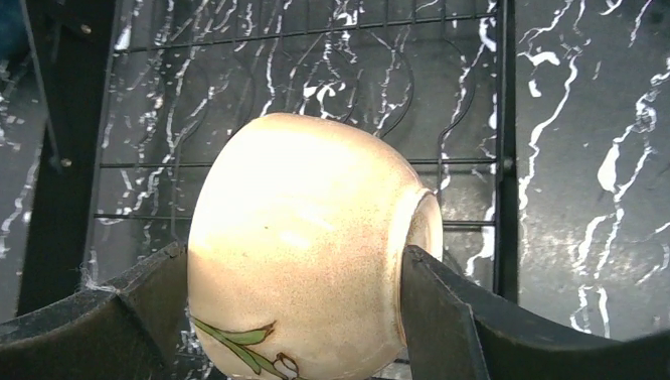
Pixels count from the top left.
please estimate depth for pixel x=526, y=223
(Unit: centimetres) Round it. Return JSON.

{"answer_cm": 27}

Checking: how far is pixel x=231, y=224 from my camera right now? (Unit: centimetres) Round it. Return JSON.

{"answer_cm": 14}

What's the distance to pixel x=633, y=86 from the camera position? (Unit: centimetres) Round it. Return JSON.

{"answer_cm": 26}

Pixel x=131, y=35: more than 20 cm from the lens or not? Return JSON.

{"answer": true}

